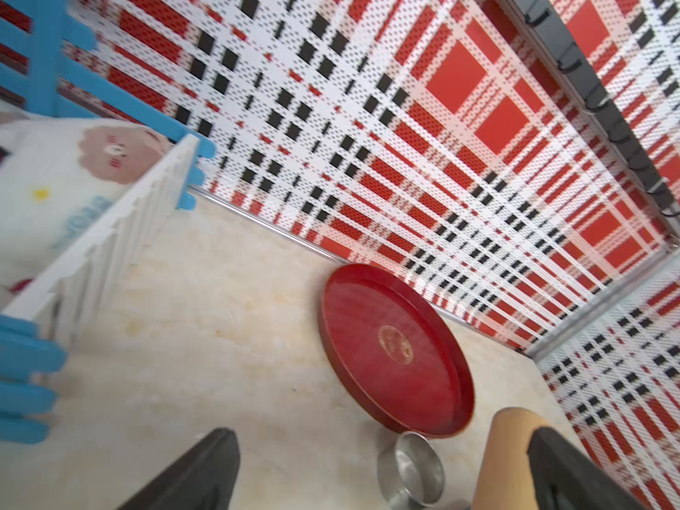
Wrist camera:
teleop check: sideways distance from claw to the red round tray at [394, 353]?
[A] 2.4cm to the left
[B] 2.4cm to the right
Answer: [B] 2.4cm to the right
How far into the scene is the red round tray, counting from the camera?
[A] 76.2cm
[B] 48.9cm
Answer: [B] 48.9cm
